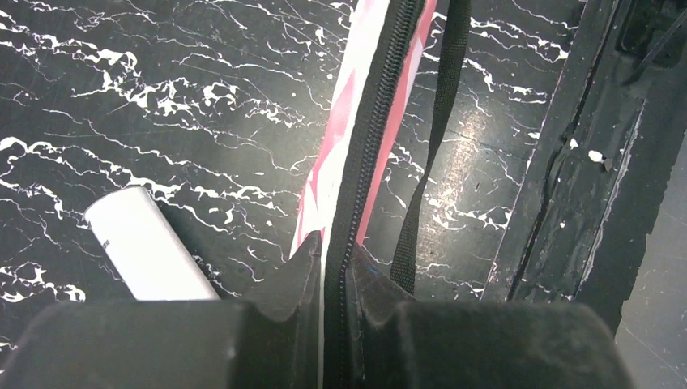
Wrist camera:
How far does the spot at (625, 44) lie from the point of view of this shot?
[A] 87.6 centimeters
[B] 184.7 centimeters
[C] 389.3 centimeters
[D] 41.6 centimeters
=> D
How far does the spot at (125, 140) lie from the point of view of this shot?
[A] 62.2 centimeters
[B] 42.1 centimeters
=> B
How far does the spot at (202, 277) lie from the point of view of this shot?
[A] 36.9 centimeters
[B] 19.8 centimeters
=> A
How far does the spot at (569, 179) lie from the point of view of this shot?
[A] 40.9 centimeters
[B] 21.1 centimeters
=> A
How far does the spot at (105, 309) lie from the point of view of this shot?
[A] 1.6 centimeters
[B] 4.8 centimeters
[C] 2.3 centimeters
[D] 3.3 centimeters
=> D
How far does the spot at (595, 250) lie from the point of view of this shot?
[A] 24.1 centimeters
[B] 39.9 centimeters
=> B
